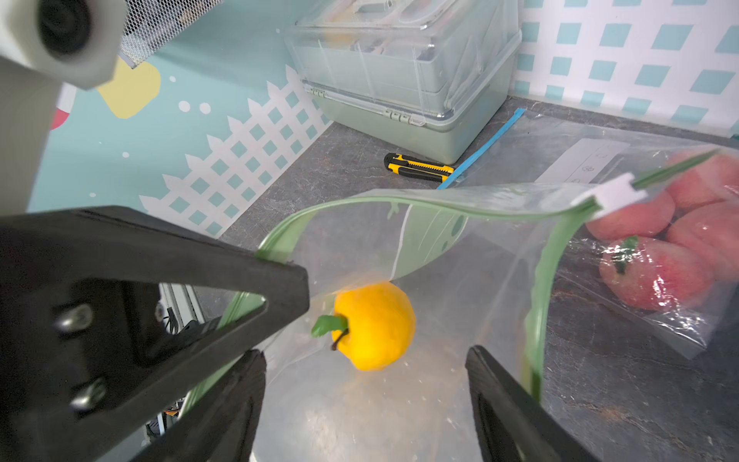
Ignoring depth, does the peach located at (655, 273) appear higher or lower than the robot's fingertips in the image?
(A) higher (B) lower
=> A
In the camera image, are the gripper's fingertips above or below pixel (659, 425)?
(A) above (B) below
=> A
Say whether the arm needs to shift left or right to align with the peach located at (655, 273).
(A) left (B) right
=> B
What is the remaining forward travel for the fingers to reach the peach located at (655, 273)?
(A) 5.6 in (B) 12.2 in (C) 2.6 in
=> A
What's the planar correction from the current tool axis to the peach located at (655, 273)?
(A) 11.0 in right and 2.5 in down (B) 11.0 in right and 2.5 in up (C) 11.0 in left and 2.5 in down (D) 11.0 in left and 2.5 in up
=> A
